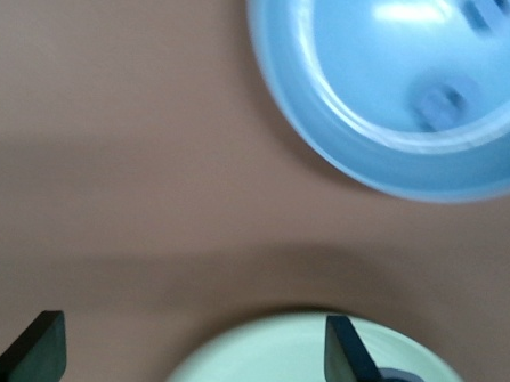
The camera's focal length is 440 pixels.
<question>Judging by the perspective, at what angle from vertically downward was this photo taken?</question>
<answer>14°</answer>
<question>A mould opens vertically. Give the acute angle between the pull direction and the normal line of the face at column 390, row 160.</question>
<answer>34°</answer>
